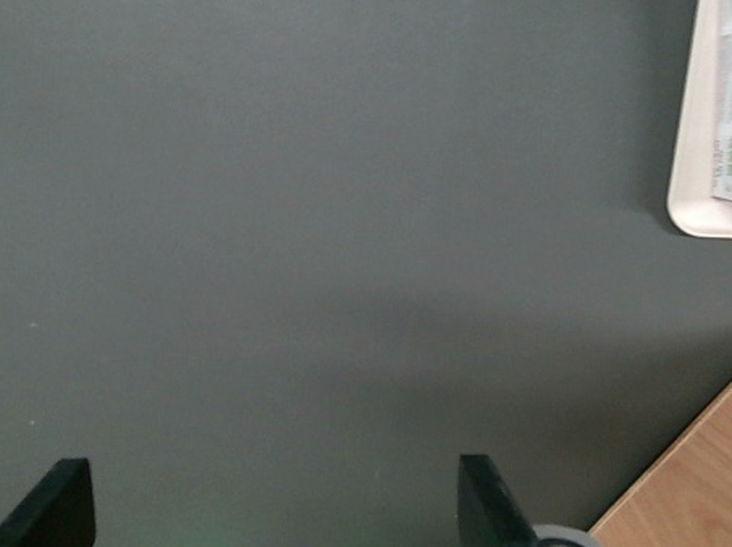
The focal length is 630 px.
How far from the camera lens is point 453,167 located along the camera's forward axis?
58.7 centimetres

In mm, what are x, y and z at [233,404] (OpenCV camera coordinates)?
(-138, 135, 643)

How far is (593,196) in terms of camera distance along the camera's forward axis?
596mm

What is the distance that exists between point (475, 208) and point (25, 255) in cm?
44.6

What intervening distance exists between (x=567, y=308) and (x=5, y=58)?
585mm

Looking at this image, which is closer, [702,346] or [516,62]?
[516,62]

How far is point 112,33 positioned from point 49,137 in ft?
0.385

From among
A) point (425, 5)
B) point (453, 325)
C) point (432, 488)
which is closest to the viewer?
point (425, 5)

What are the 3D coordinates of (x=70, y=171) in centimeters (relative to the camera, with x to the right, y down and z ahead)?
(-28.6, -9.8, 58.2)

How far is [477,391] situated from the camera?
2.103 ft

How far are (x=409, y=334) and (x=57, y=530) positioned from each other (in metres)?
0.513

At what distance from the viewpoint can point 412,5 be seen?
55.2cm

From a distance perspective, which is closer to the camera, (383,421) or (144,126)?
(144,126)

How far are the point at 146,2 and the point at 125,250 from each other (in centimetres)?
23.4

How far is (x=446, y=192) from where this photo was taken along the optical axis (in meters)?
0.593

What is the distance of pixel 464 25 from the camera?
1.828 feet

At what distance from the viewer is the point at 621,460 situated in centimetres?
66.1

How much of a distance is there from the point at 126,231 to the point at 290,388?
0.226 metres

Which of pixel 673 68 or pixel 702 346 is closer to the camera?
pixel 673 68

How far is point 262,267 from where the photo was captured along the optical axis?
1.993 feet

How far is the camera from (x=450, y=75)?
1.860 feet

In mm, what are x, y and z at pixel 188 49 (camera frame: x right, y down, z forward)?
(-163, -206, 557)

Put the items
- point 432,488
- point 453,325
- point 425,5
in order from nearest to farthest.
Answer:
1. point 425,5
2. point 453,325
3. point 432,488
